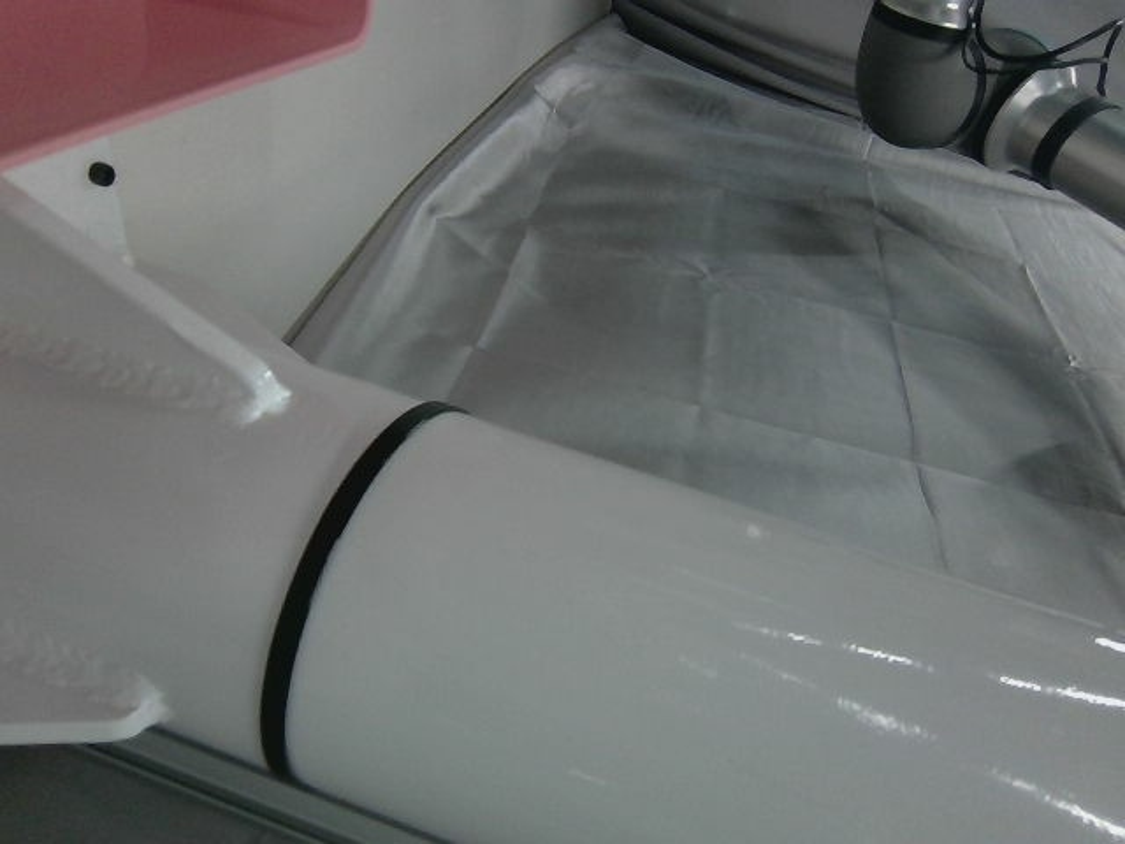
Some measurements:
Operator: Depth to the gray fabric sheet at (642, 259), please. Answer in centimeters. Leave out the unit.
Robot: 78.1
